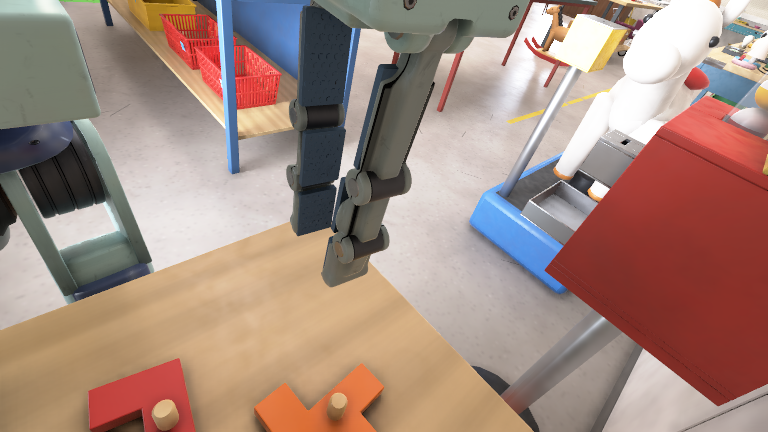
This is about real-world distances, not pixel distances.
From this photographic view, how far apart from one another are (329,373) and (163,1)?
311.8cm

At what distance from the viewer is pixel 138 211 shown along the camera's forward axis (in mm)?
1412

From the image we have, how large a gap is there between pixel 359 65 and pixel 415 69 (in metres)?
3.31

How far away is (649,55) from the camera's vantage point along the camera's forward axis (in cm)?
109.7

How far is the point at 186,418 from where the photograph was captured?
0.792 ft

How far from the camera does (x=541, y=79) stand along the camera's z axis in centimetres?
416.0

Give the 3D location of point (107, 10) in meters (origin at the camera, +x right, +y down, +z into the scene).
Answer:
(-1.962, -1.458, 2.531)

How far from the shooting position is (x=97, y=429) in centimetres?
22.9

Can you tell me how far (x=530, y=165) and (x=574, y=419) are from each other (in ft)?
5.56

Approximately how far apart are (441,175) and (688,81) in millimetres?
1154

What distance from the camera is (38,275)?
44.68 inches

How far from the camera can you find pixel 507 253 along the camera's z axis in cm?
170.5

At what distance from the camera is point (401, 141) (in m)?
0.14

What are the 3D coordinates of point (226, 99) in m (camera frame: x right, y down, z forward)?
(-0.643, -0.476, 1.456)

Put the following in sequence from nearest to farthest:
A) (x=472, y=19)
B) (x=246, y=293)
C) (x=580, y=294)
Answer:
(x=472, y=19) → (x=246, y=293) → (x=580, y=294)

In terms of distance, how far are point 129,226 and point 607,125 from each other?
1.76m

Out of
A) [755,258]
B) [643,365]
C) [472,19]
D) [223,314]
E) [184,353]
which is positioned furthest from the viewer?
[643,365]

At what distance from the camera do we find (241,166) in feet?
5.78

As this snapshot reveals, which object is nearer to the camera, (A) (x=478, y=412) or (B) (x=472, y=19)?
(B) (x=472, y=19)

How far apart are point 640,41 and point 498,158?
132.1cm

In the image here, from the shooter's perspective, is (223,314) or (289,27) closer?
(223,314)

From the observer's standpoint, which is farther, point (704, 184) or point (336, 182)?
point (336, 182)

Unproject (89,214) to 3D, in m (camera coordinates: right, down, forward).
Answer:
(-1.114, -0.006, 1.350)
